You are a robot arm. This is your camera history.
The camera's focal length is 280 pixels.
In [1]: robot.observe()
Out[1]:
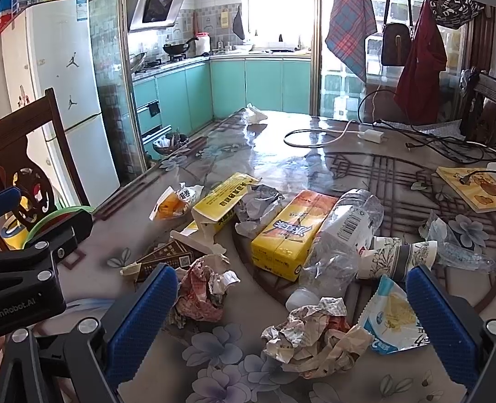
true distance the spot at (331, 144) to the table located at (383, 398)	53.7 centimeters
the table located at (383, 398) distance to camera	17.9 centimeters
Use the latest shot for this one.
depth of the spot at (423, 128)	90.1 centimeters
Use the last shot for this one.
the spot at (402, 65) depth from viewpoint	92.7 centimeters
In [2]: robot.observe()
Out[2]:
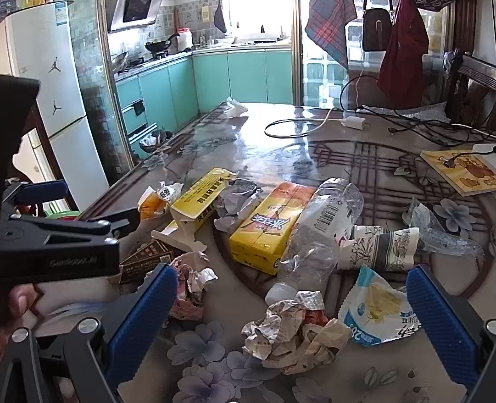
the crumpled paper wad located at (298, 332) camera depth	20.5 centimeters
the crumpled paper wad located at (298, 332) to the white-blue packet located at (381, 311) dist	9.5 centimeters
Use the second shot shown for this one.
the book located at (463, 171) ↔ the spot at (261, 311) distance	44.8 centimeters
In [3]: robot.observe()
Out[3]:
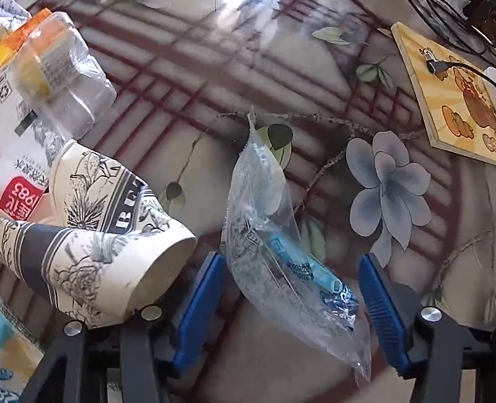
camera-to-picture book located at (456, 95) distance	20.1 centimeters
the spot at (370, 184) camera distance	15.7 centimeters
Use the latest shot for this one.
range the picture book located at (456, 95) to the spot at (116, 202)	28.5 centimeters
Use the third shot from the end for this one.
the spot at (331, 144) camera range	61.4 centimeters
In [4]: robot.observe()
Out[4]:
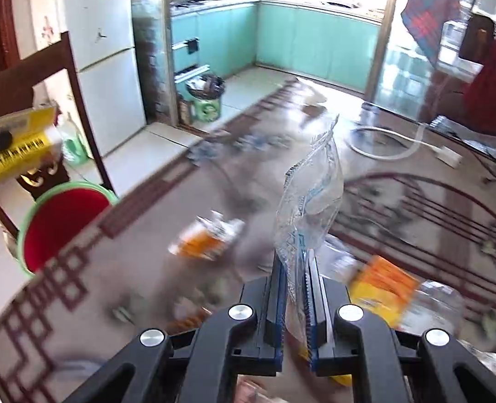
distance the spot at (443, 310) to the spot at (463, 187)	32.6 centimeters
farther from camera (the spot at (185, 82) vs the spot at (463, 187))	the spot at (185, 82)
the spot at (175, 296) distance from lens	29.5 centimeters
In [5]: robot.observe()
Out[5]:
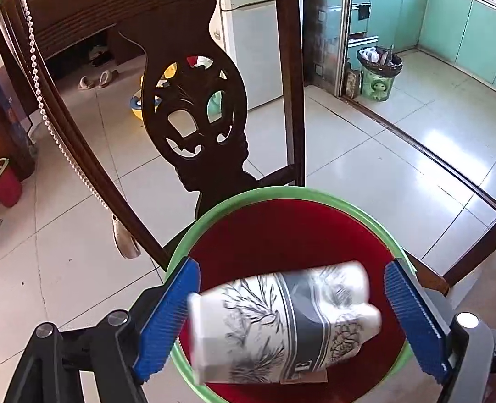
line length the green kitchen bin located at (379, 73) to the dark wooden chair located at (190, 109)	141.6 centimeters
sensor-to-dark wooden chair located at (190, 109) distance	39.2 centimeters
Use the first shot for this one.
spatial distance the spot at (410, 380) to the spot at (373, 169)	40.9 centimeters
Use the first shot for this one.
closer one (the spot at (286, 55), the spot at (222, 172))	the spot at (222, 172)
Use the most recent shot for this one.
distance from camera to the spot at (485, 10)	123.5 centimeters
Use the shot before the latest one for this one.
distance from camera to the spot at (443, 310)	19.9 centimeters
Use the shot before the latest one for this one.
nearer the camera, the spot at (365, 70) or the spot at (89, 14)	the spot at (89, 14)
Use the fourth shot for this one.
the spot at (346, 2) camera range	211.1 centimeters
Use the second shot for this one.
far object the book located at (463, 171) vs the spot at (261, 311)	the book located at (463, 171)
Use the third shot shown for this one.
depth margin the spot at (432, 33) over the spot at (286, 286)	14.9 centimeters
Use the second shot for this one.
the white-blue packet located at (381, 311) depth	23.9 centimeters
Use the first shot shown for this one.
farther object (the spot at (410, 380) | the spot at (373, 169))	the spot at (373, 169)
